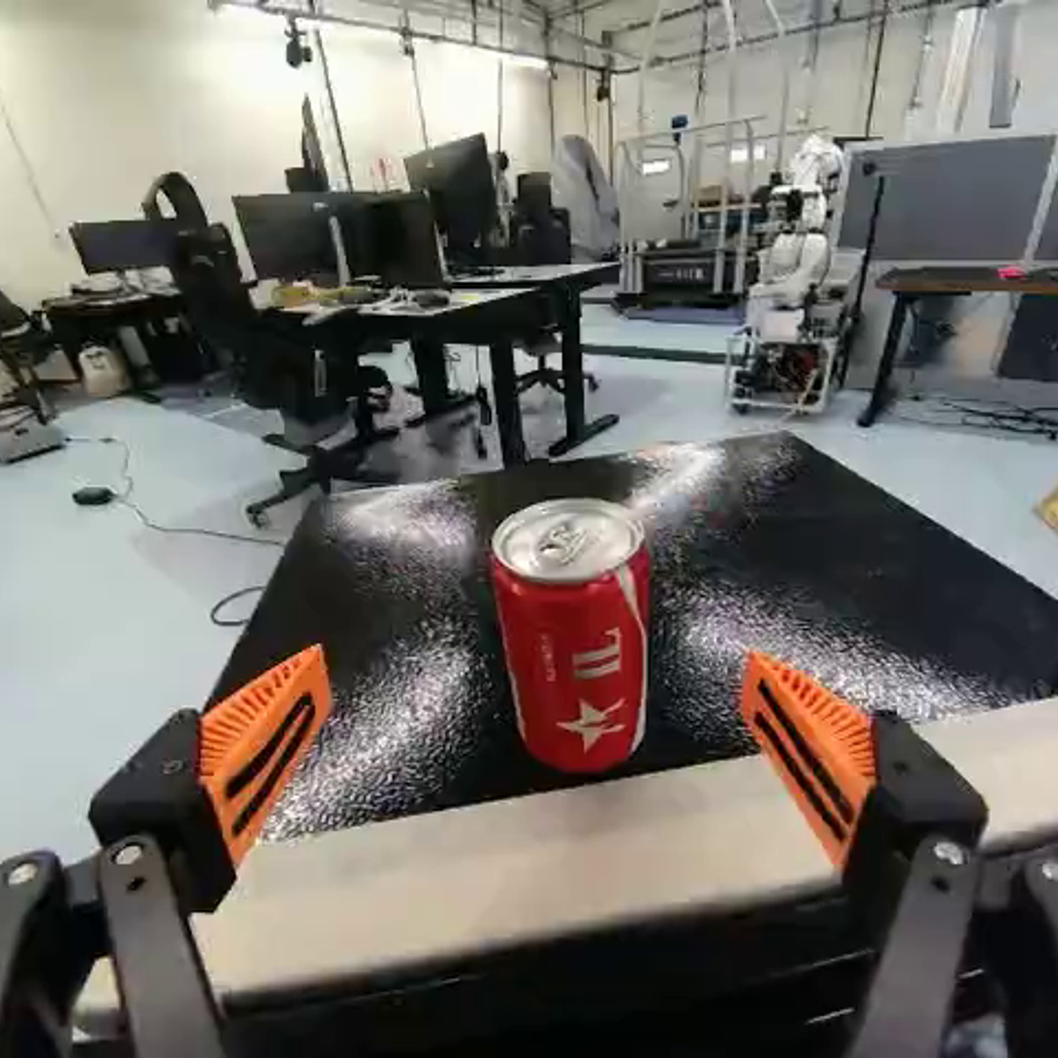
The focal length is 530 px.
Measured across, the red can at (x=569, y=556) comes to 5.3 cm.
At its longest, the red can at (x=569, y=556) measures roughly 11.4 cm.
